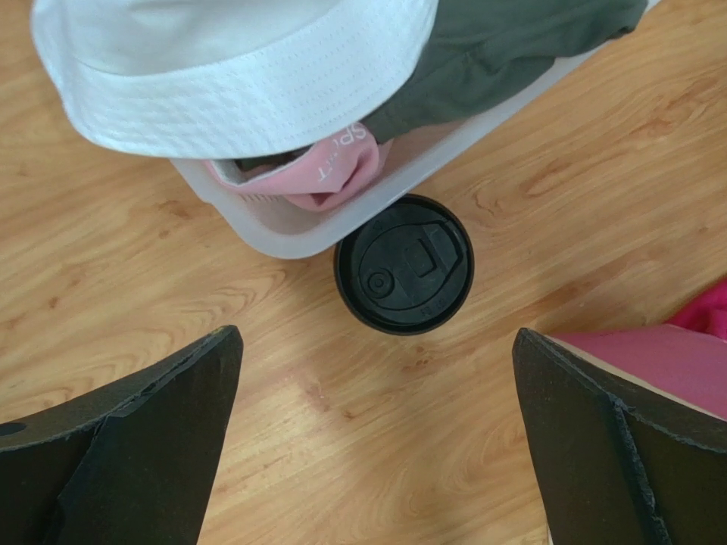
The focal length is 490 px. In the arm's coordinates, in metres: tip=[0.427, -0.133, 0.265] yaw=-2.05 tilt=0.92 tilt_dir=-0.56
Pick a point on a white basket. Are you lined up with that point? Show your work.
White basket: at (286, 232)
Where the gripper would land if lowered straight down: (344, 311)
Error right in the picture: about -0.040 m
Error up in the picture: about 0.050 m
Picture right, in the arm's axes = (cos(yaw), sin(yaw)) = (cos(-2.05), sin(-2.05)) = (-0.461, -0.887)
Picture up, in the arm's axes = (-sin(yaw), cos(yaw)) = (0.887, -0.461)
Move = error right * picture right + error up * picture up = -0.040 * (-0.461, -0.887) + 0.050 * (0.887, -0.461) = (0.063, 0.012) m
Target = tip + move = (0.427, -0.133) + (0.063, 0.012) = (0.490, -0.121) m
Distance to move = sqrt(0.063^2 + 0.012^2) = 0.064 m
Lined up (within 0.02 m)? 0.064 >= 0.02, so no
